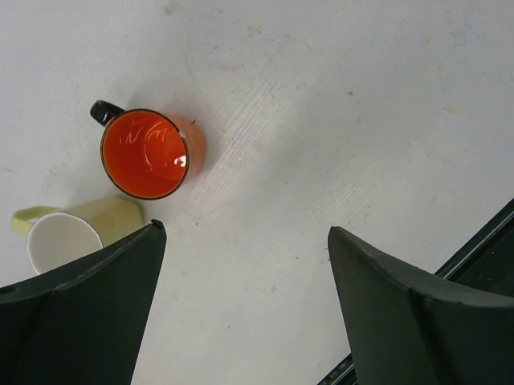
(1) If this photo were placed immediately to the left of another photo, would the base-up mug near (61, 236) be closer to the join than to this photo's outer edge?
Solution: No
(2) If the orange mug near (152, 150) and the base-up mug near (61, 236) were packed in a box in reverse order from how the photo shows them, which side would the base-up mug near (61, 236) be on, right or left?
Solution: Right
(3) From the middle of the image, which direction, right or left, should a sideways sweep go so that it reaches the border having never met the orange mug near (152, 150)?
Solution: Right
